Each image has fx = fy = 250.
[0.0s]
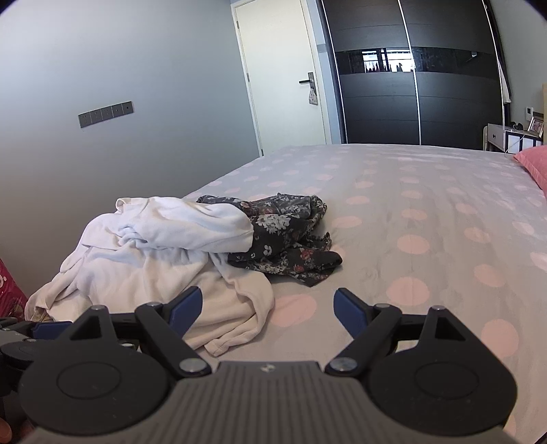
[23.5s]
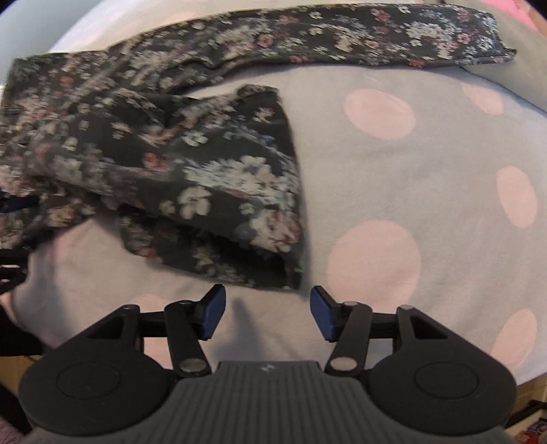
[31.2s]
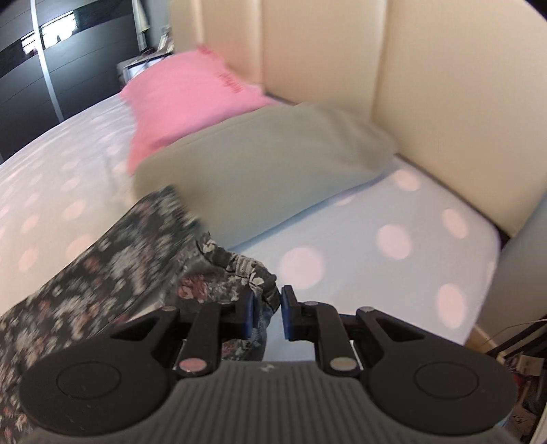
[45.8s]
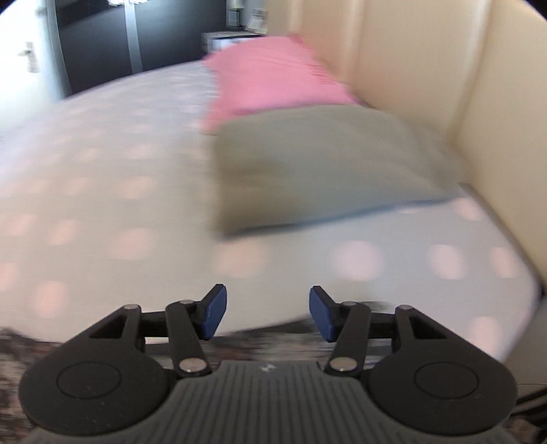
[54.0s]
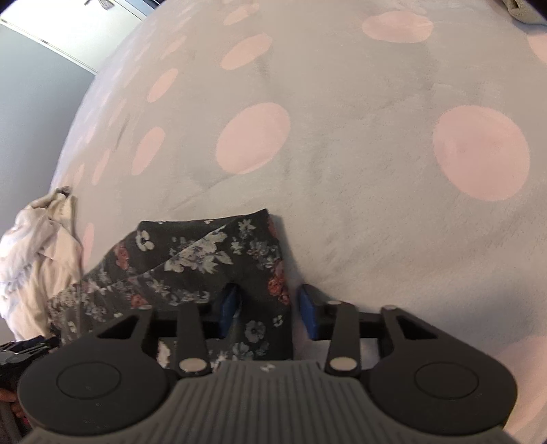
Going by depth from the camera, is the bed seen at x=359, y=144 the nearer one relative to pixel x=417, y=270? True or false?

false

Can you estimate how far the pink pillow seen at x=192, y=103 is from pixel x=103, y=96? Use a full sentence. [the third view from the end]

As the crow flies, pixel x=103, y=96 to the pink pillow seen at x=192, y=103 is 175.5 centimetres.

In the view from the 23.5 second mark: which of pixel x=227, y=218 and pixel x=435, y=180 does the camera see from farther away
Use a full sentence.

Of pixel x=227, y=218 and pixel x=435, y=180, the more remote from the camera is pixel x=435, y=180.

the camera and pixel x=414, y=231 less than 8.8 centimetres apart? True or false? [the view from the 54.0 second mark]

false

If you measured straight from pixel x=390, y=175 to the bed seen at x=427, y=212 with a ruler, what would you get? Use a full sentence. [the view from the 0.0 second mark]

In the real scene, pixel x=390, y=175 and the bed seen at x=427, y=212 are separated by 32.8 centimetres, point to point.

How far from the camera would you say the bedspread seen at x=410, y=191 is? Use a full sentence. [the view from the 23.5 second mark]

The range from the camera to the bedspread seen at x=410, y=191 is 18.6 centimetres.

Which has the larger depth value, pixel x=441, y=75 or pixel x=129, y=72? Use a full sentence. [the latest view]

Of the pair pixel x=441, y=75 and pixel x=129, y=72, the one farther out is pixel x=129, y=72.

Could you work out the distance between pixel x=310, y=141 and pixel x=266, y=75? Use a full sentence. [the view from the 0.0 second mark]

The direct distance between pixel x=310, y=141 and pixel x=266, y=75 works out to 81.1 centimetres.

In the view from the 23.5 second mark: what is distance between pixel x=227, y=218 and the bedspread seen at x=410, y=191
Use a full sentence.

From pixel x=227, y=218 to the bedspread seen at x=410, y=191 it is 14.6 centimetres.

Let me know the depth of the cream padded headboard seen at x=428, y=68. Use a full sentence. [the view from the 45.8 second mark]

The cream padded headboard seen at x=428, y=68 lies at roughly 46.8 centimetres from the camera.

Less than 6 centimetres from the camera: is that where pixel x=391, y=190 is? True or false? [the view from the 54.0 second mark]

false

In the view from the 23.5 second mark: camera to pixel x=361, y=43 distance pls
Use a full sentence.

The camera sees pixel x=361, y=43 at a depth of 25.0 centimetres.

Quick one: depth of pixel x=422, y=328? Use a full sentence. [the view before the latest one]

From where the picture was taken, pixel x=422, y=328 is about 7.4 centimetres away.

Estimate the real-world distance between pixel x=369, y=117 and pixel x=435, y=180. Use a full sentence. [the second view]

Measured in 3D, the distance from pixel x=369, y=117 to pixel x=435, y=180 is 8.4 centimetres.

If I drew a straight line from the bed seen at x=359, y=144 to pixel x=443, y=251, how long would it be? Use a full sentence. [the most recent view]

The segment joining the bed seen at x=359, y=144 and pixel x=443, y=251 has a length of 8.9 centimetres.

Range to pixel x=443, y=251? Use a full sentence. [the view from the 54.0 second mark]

Pixel x=443, y=251 lies at roughly 12.1 centimetres from the camera.

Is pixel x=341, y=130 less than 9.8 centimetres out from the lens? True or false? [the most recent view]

false

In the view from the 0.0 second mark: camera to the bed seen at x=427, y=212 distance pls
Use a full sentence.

From the lens, the bed seen at x=427, y=212 is about 57.1 centimetres away.

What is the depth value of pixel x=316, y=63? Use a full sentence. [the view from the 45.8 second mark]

From where the picture was taken, pixel x=316, y=63 is about 70.3 centimetres away.

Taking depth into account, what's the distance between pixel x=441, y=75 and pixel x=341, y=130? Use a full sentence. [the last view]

Pixel x=441, y=75 and pixel x=341, y=130 are 9.9 centimetres apart.

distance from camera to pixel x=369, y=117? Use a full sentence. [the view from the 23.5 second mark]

Pixel x=369, y=117 sits 21.2 centimetres from the camera.

